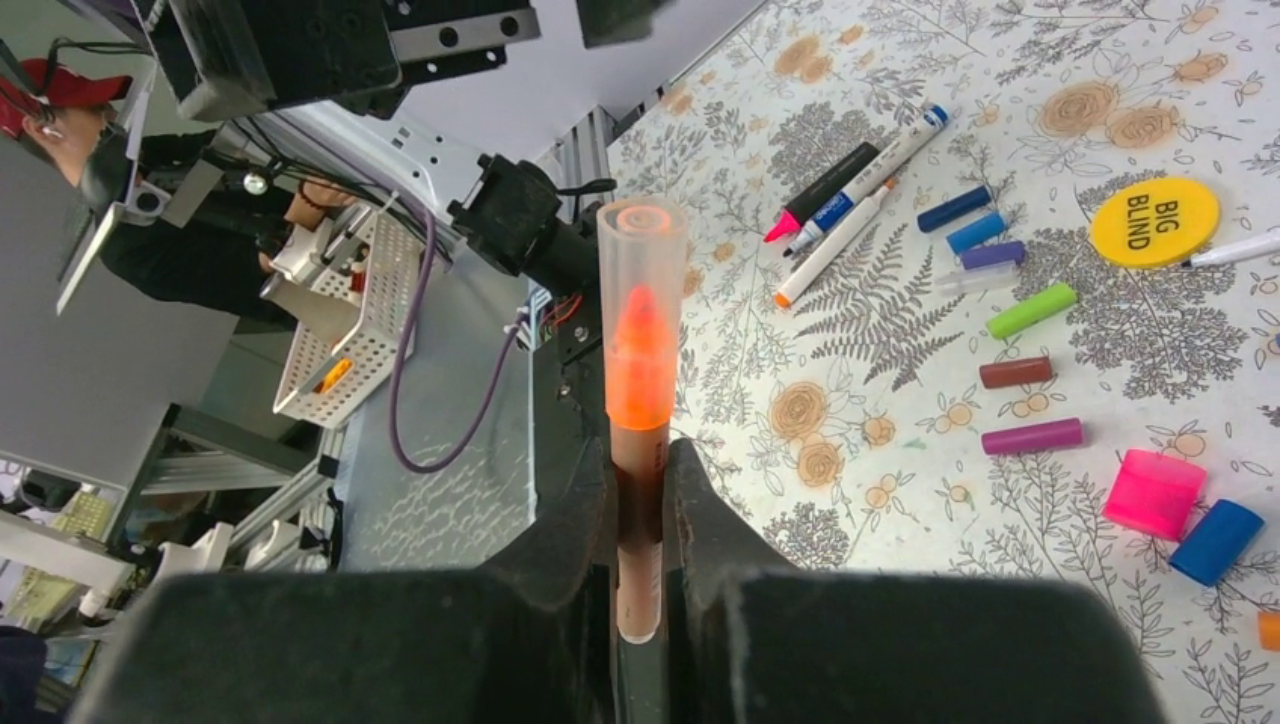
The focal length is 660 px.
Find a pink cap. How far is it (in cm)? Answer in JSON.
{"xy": [1158, 486], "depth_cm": 25.7}
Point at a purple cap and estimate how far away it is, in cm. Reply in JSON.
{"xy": [1060, 433], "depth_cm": 29.3}
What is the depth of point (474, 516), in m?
0.59
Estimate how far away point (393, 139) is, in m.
0.51
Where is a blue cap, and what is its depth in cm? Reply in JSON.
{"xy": [1229, 527], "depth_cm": 23.8}
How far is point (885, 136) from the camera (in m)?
0.47
